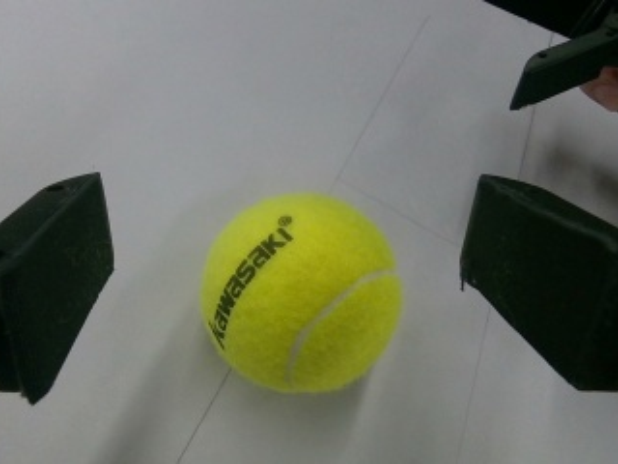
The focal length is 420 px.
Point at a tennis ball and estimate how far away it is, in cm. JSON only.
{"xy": [300, 290], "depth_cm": 11.4}
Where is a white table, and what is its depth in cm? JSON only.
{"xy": [47, 99], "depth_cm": 20.6}
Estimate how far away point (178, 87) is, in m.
0.229
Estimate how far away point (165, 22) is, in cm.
25.4
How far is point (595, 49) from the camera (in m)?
0.179
